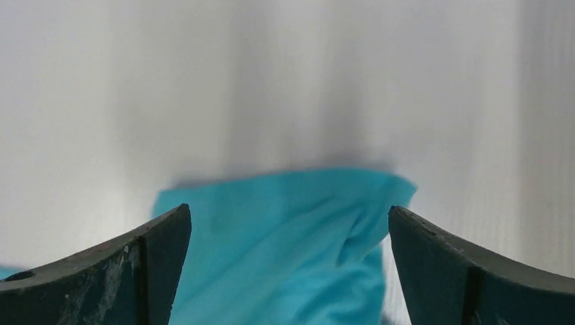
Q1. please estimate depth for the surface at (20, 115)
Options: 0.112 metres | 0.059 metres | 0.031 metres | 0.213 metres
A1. 0.213 metres

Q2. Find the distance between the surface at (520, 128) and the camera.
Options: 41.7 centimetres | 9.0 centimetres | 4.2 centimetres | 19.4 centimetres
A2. 19.4 centimetres

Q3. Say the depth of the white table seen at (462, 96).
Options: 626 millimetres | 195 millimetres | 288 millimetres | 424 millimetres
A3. 195 millimetres

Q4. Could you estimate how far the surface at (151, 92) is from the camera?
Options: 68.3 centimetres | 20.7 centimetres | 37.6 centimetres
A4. 20.7 centimetres

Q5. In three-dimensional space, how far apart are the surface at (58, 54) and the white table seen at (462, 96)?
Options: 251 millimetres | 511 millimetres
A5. 251 millimetres

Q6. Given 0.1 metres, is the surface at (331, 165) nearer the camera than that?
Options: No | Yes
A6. No

